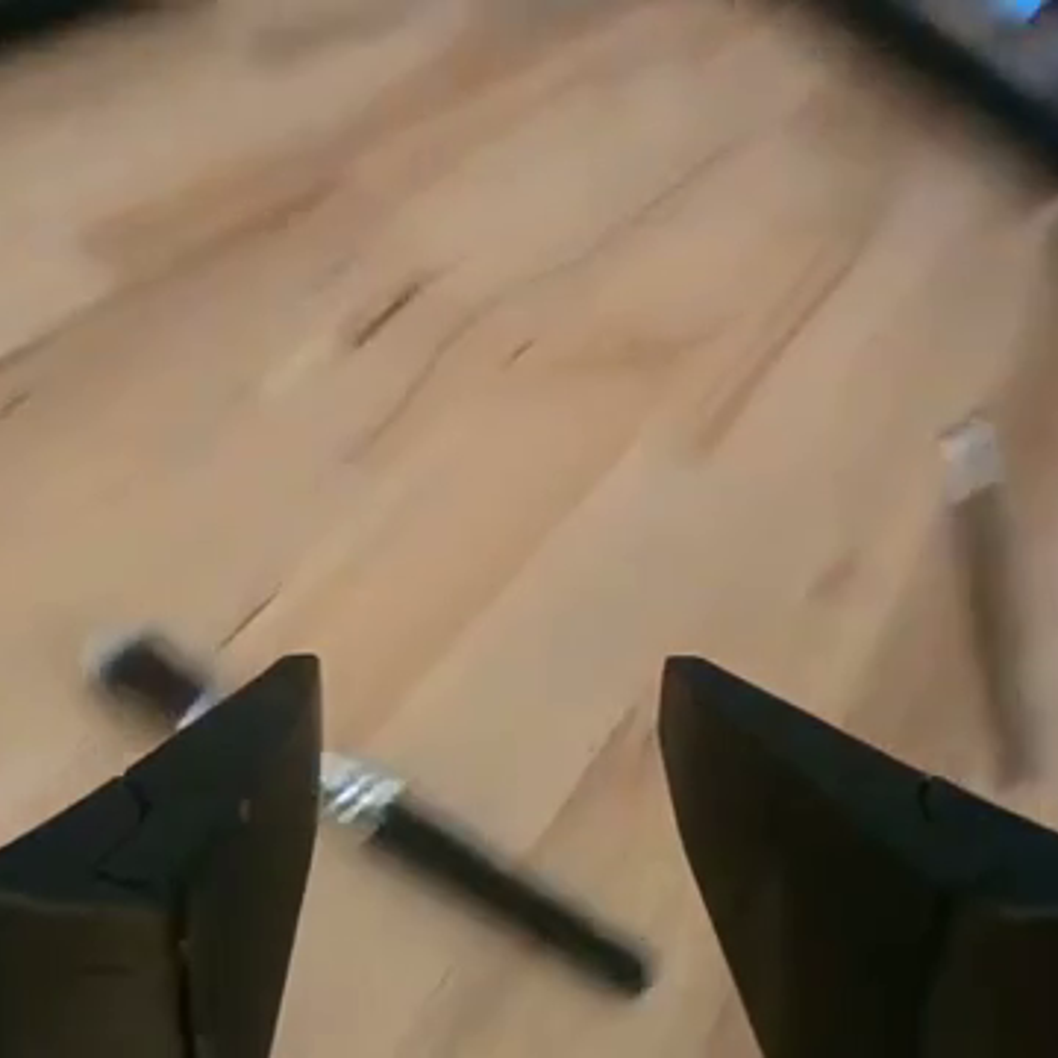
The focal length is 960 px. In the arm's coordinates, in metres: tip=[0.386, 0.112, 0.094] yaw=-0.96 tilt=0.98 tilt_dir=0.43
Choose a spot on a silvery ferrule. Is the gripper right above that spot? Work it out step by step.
Silvery ferrule: at (360, 792)
Spot straight below the gripper: (330, 920)
Gap right in the image ≈ 0.005 m
Gap up in the image ≈ 0.027 m
Image right, in the arm's axes = (cos(yaw), sin(yaw)) = (cos(-0.96), sin(-0.96)) = (0.574, -0.819)
Image up, in the arm's axes = (-sin(yaw), cos(yaw)) = (0.819, 0.574)
Move = gap right × image right + gap up × image up = 0.005 × (0.574, -0.819) + 0.027 × (0.819, 0.574) = (0.025, 0.011) m
Target = tip + move = (0.386, 0.112) + (0.025, 0.011) = (0.411, 0.123) m
Length of the move = √(0.025² + 0.011²) = 0.027 m
Lined up (within 0.02 m)? 0.027 ≥ 0.02, so no
